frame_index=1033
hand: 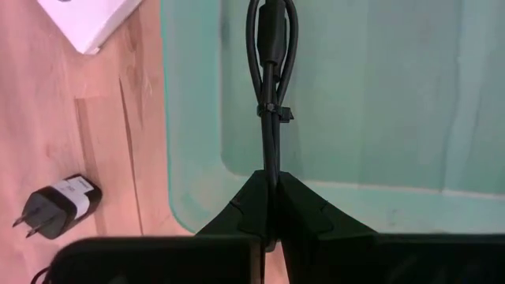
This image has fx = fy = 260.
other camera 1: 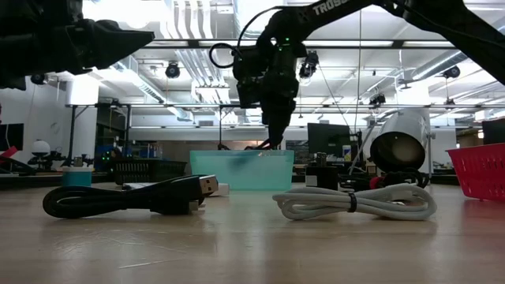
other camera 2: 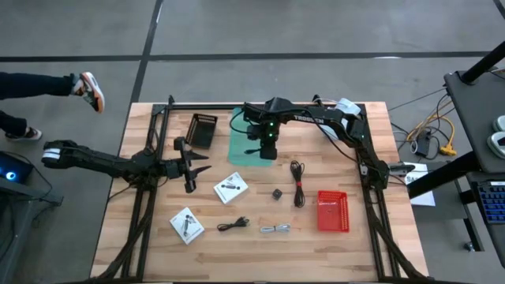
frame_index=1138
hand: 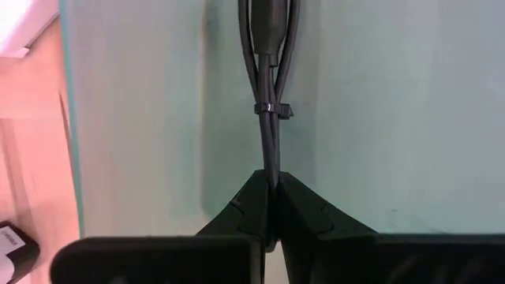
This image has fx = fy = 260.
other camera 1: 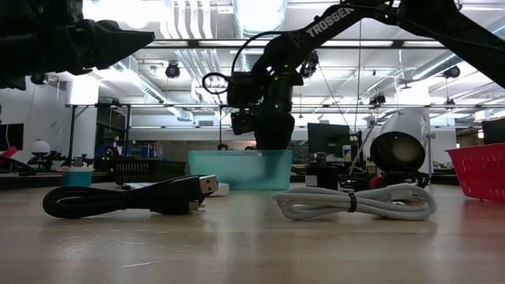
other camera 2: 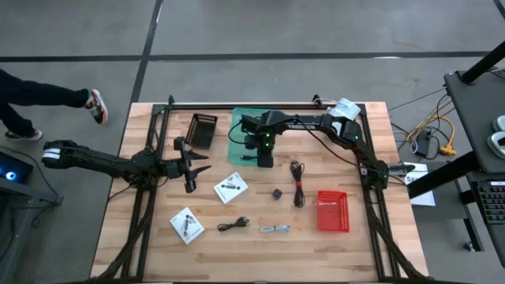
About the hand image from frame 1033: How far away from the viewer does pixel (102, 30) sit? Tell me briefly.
Somewhere near 176 millimeters.

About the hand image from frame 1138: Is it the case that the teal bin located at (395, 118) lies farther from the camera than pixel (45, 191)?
Nope

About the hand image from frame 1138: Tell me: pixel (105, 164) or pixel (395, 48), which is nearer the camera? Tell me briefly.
Pixel (395, 48), it seems.

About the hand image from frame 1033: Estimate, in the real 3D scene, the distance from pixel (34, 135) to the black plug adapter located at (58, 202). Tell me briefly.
About 74 millimeters apart.

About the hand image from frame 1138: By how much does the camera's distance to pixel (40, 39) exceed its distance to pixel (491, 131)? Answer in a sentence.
Depth difference is 23 millimeters.

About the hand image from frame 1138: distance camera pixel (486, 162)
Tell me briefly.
Maybe 108 millimeters.

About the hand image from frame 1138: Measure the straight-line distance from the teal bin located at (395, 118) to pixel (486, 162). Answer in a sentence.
I get 43 millimeters.

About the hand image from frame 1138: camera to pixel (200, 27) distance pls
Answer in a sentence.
It's 115 millimeters away.

